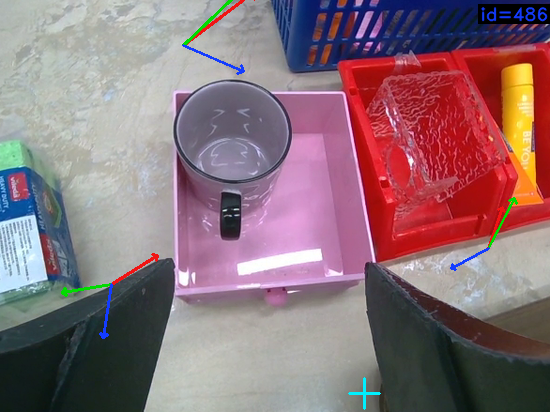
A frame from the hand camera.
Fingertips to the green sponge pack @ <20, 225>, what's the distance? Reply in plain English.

I'd put it at 21.0 centimeters.

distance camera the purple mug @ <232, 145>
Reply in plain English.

About 34.9 centimeters from the camera.

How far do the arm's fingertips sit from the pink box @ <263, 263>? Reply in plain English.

Around 18.9 centimeters to the pink box @ <263, 263>.

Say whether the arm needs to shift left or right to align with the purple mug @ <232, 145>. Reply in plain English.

Easy: left.

